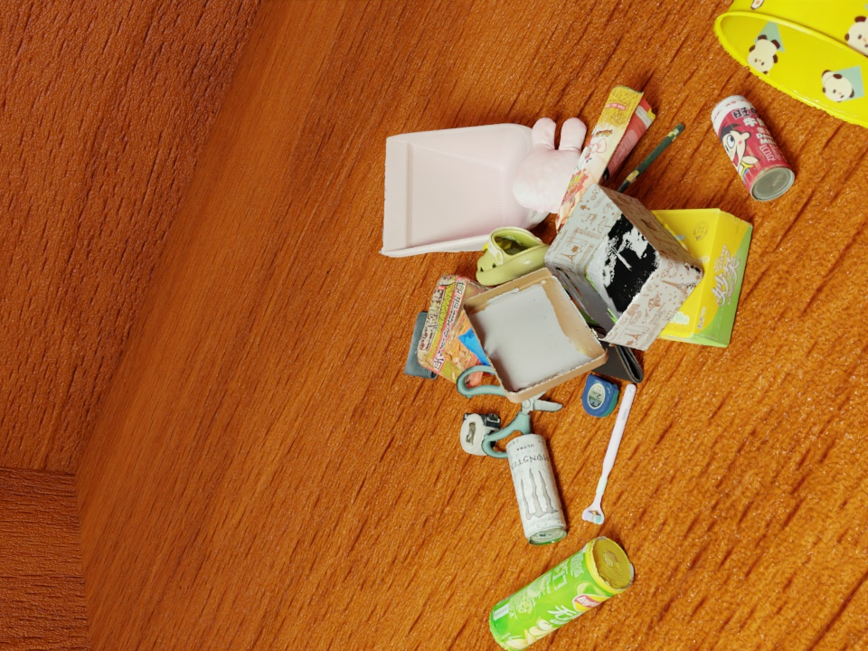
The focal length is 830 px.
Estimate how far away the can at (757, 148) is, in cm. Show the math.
Edge pixels: (723, 98), (779, 197)
Physical size across the line of sight ≈ 13.5 cm
Apparent size = sqrt((779 - 723)^2 + (197 - 98)^2) = 114 px
Distance = focal length * physical size / apparent size = 830 * 13.5 / 114 = 98.3 cm
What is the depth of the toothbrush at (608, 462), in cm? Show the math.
Edge pixels: (626, 385), (592, 523)
Physical size across the line of sight ≈ 18.6 cm
Apparent size = sqrt((626 - 592)^2 + (523 - 385)^2) = 142 px
Distance = focal length * physical size / apparent size = 830 * 18.6 / 142 = 108.7 cm
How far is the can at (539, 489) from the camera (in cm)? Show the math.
Edge pixels: (522, 435), (549, 543)
Physical size across the line of sight ≈ 15.6 cm
Apparent size = sqrt((549 - 522)^2 + (543 - 435)^2) = 111 px
Distance = focal length * physical size / apparent size = 830 * 15.6 / 111 = 116.6 cm
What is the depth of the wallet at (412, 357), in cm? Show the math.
Edge pixels: (421, 311), (431, 379)
Physical size across the line of sight ≈ 12.3 cm
Apparent size = sqrt((431 - 421)^2 + (379 - 311)^2) = 69 px
Distance = focal length * physical size / apparent size = 830 * 12.3 / 69 = 148.0 cm
